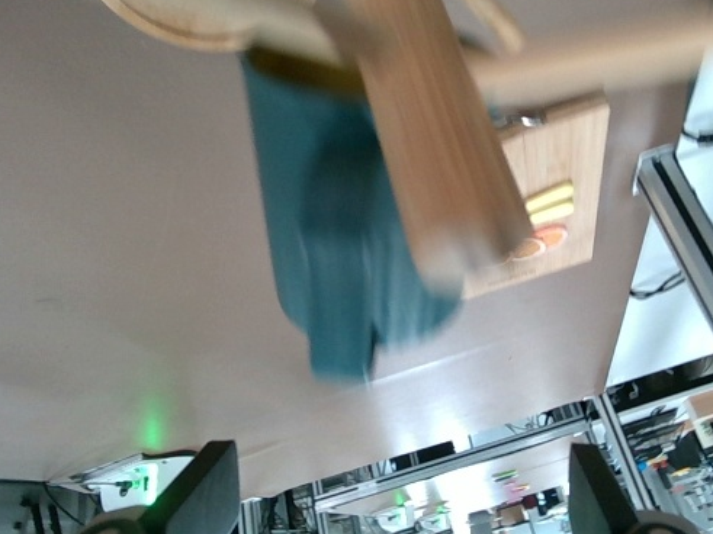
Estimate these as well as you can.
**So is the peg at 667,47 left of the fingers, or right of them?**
right

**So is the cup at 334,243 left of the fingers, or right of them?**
left

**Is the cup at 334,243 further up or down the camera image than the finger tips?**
up

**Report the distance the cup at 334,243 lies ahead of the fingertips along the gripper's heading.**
1.1 cm

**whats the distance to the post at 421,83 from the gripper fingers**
11.0 cm

